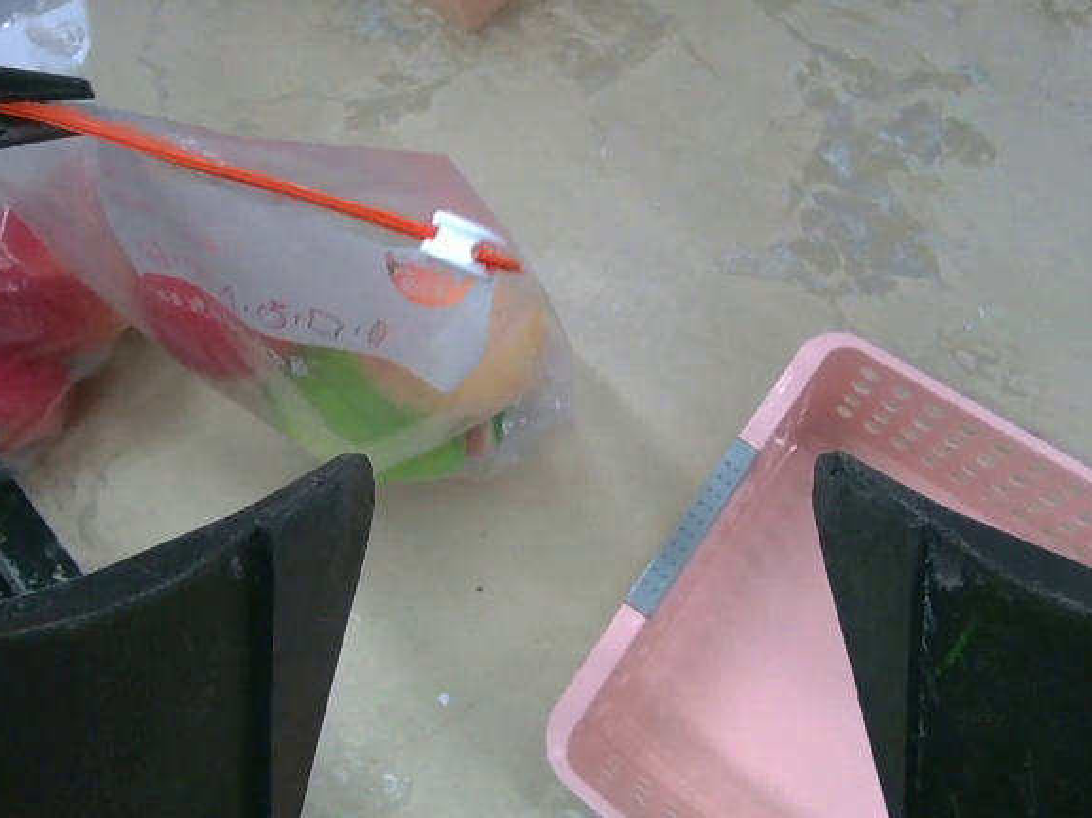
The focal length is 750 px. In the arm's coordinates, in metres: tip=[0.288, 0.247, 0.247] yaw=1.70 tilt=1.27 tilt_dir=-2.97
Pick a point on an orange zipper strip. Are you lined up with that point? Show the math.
Orange zipper strip: pixel (78, 122)
Where the gripper would land, going straight down: (640, 571)
Offset right in the image ≈ -0.123 m
Offset up in the image ≈ 0.086 m
Image right, in the arm's axes = (cos(yaw), sin(yaw)) = (cos(1.70), sin(1.70)) = (-0.129, 0.992)
Image up, in the arm's axes = (-sin(yaw), cos(yaw)) = (-0.992, -0.129)
Move = offset right × image right + offset up × image up = -0.123 × (-0.129, 0.992) + 0.086 × (-0.992, -0.129) = (-0.069, -0.133) m
Goal = tip + move = (0.288, 0.247) + (-0.069, -0.133) = (0.219, 0.114) m
Length of the move = √((-0.069)² + (-0.133)²) = 0.150 m
Lined up (within 0.02 m)? 0.150 ≥ 0.02, so no
